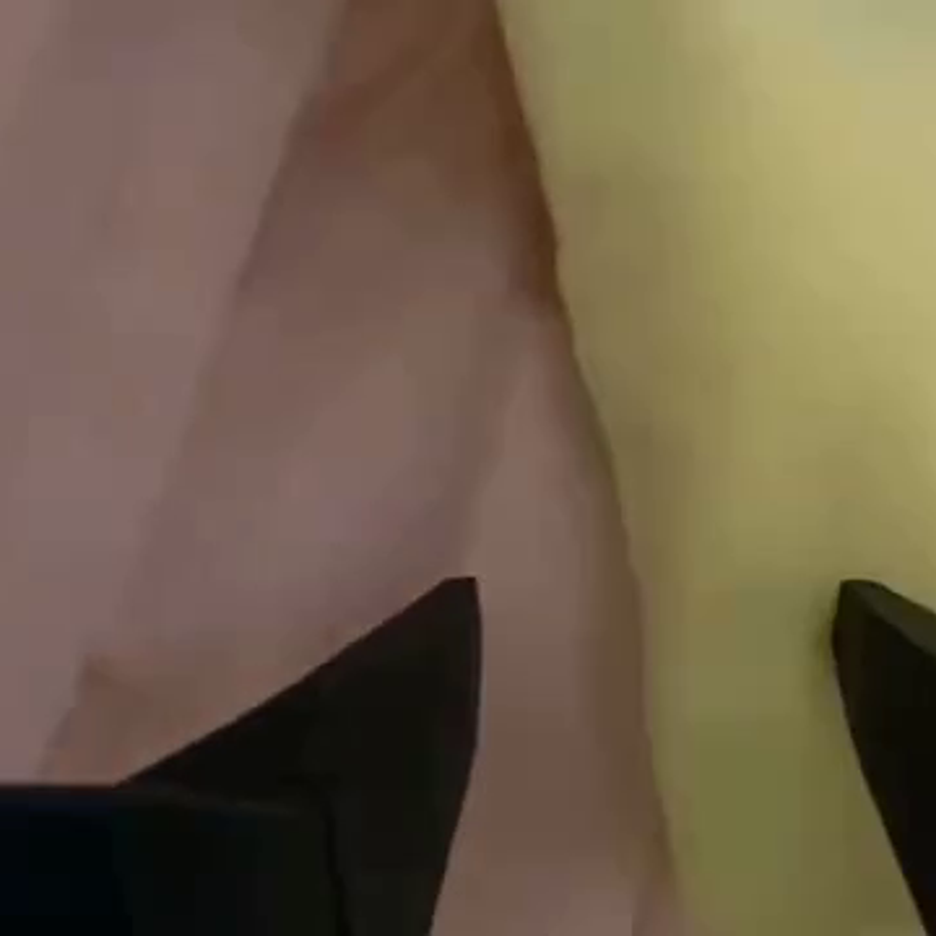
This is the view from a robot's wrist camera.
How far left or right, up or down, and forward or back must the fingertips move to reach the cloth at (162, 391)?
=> left: 8.0 cm, up: 1.9 cm, forward: 4.1 cm
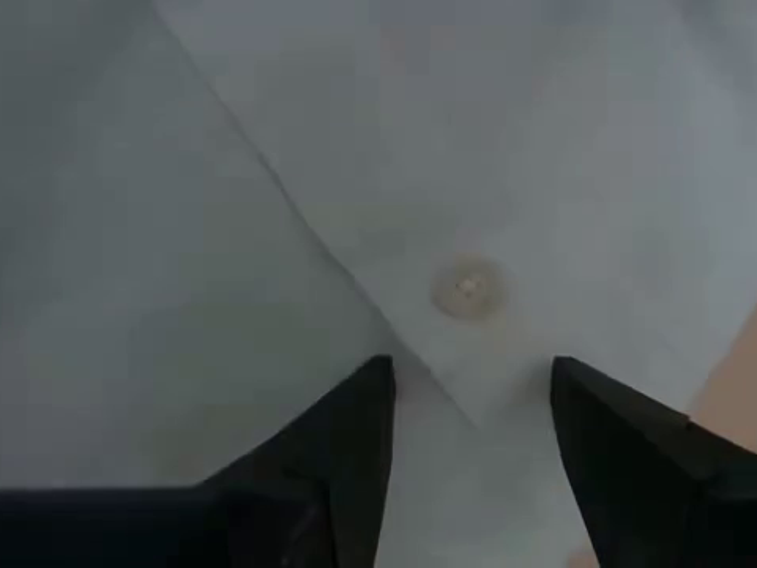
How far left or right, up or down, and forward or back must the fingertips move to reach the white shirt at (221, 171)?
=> left: 5.6 cm, up: 4.2 cm, forward: 1.5 cm
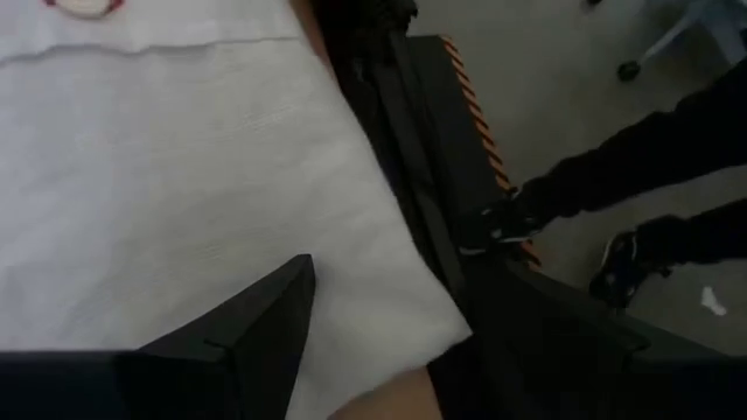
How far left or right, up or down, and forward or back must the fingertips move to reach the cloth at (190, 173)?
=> left: 6.6 cm, up: 2.8 cm, forward: 1.4 cm
